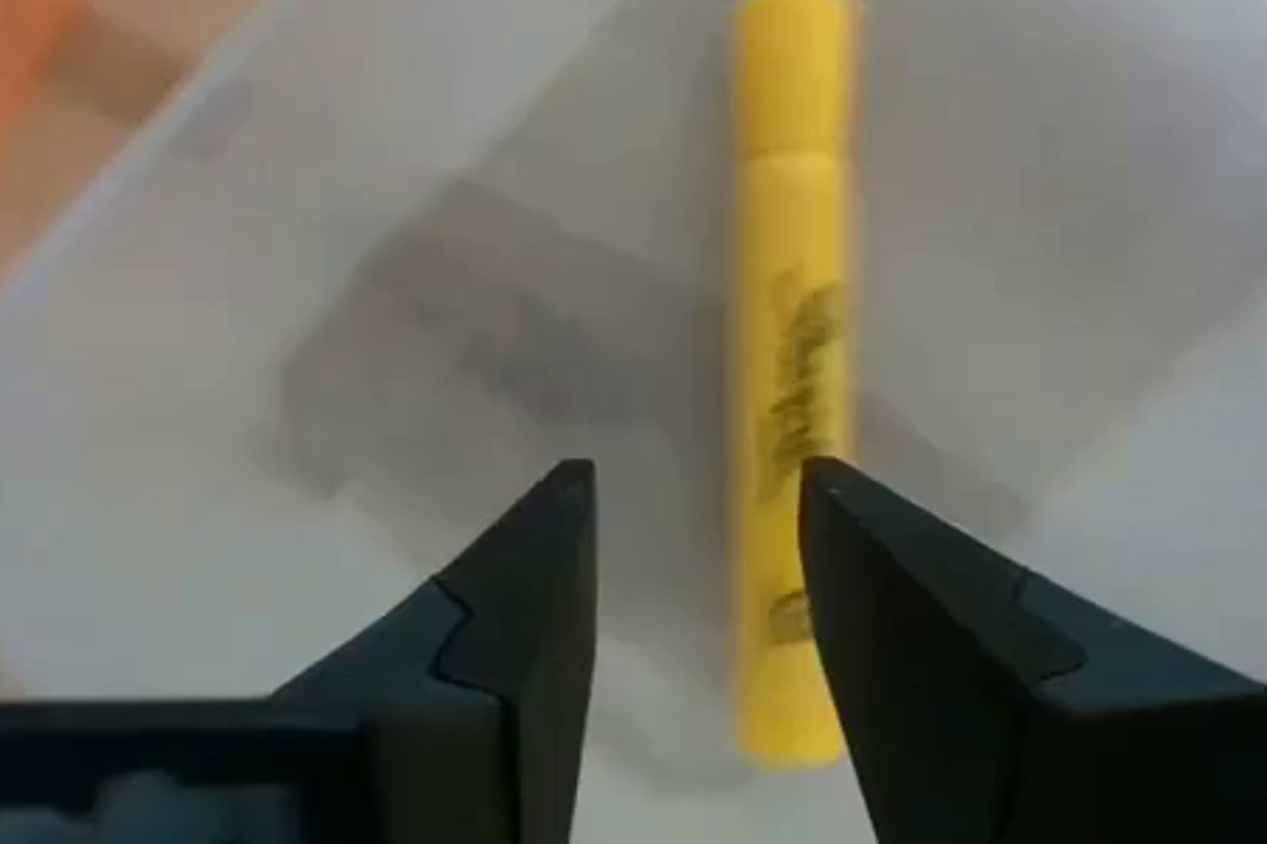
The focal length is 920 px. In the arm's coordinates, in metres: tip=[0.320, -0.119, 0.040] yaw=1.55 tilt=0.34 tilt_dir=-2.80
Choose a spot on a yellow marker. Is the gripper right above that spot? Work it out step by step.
Yellow marker: at (798, 15)
Spot straight below the gripper: (722, 462)
Error right in the picture: about 0.012 m
Error up in the picture: about 0.069 m
Picture right, in the arm's axes = (cos(yaw), sin(yaw)) = (cos(1.55), sin(1.55)) = (0.021, 1.000)
Picture up, in the arm's axes = (-sin(yaw), cos(yaw)) = (-1.000, 0.021)
Move = error right * picture right + error up * picture up = 0.012 * (0.021, 1.000) + 0.069 * (-1.000, 0.021) = (-0.069, 0.013) m
New position = tip + move = (0.320, -0.119) + (-0.069, 0.013) = (0.251, -0.106) m
Distance to move = sqrt((-0.069)^2 + 0.013^2) = 0.070 m
Lined up (within 0.02 m)? 0.070 >= 0.02, so no
